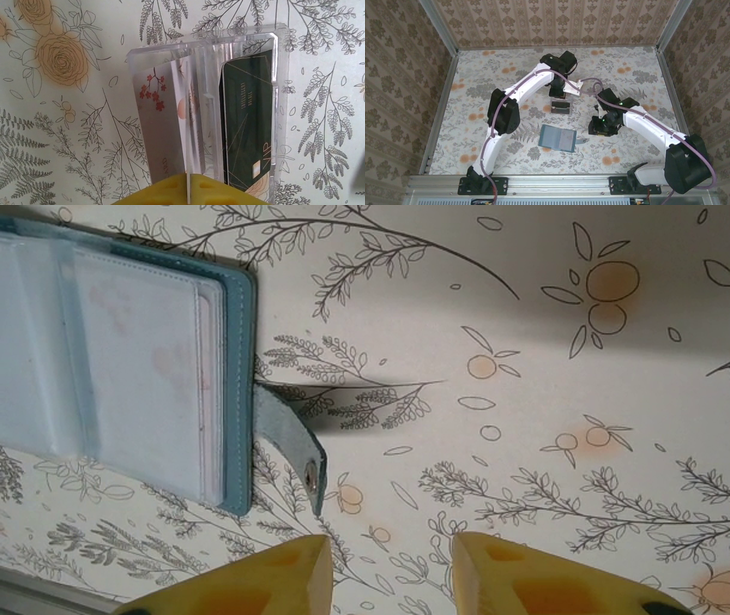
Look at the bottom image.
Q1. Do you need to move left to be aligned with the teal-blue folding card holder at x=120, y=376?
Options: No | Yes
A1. Yes

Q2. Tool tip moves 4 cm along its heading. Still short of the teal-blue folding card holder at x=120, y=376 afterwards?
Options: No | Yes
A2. Yes

